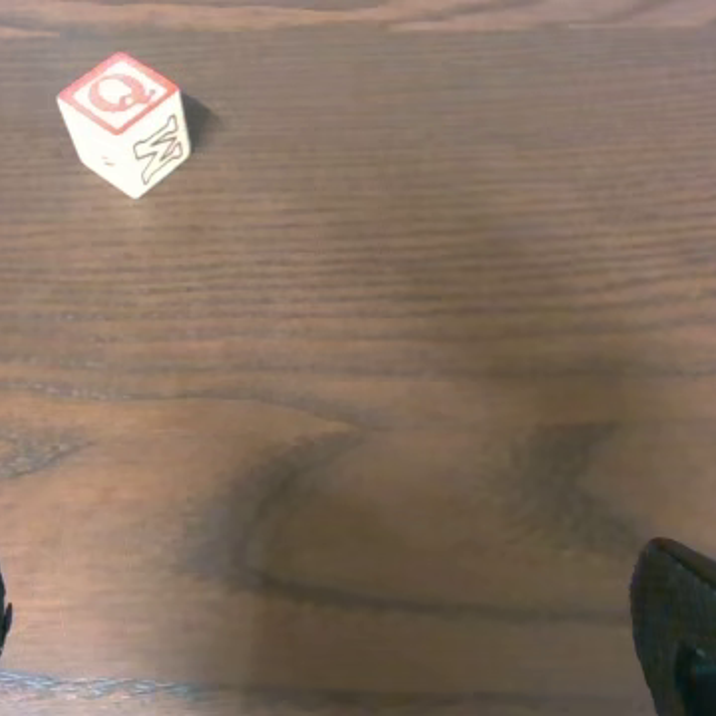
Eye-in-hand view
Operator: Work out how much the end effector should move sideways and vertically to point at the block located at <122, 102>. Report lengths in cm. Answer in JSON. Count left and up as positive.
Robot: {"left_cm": 6.2, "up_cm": 5.9}
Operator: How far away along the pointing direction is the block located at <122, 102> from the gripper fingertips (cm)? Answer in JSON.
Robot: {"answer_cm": 15.5}
